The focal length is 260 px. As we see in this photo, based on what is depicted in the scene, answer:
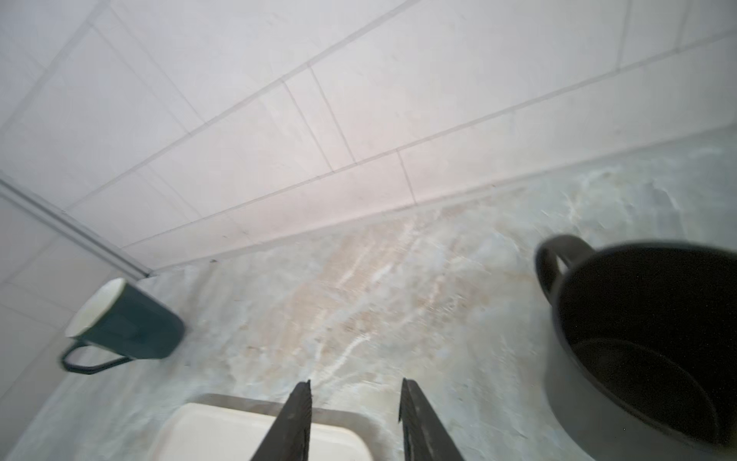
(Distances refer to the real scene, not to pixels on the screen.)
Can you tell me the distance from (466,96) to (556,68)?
0.259ft

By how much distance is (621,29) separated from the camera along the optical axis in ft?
0.72

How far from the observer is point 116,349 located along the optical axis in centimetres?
35.2

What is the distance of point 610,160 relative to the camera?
10.78 inches

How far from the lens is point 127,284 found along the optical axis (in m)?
0.36

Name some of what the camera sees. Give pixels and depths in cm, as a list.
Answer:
- black mug (646,347): 16.6 cm
- tray (223,431): 27.3 cm

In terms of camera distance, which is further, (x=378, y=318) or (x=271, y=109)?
(x=271, y=109)

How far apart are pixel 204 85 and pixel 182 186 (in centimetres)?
19.6

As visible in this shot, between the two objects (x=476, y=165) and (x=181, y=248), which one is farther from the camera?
(x=181, y=248)

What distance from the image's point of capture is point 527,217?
0.881 ft

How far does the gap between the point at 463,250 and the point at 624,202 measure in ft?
0.46

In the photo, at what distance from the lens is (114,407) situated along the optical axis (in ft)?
1.27

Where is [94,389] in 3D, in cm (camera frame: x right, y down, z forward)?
(-44.9, 22.5, 44.2)

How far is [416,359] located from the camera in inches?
9.13

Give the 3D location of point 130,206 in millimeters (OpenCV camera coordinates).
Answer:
(-449, -80, 515)

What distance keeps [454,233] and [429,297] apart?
0.268 feet

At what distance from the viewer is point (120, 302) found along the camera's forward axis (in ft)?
1.12

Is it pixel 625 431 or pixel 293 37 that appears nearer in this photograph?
pixel 625 431
